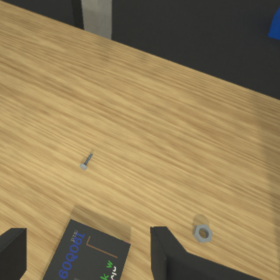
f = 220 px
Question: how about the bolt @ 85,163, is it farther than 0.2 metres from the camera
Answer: Yep

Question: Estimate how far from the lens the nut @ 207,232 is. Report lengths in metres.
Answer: 0.375

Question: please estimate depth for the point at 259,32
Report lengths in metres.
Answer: 2.412

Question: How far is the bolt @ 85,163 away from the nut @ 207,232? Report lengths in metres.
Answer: 0.240

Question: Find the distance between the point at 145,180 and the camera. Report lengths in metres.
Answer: 0.416

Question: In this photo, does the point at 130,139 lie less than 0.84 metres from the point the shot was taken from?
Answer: Yep

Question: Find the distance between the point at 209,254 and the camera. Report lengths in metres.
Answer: 0.366

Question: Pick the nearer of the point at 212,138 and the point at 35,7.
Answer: point at 212,138

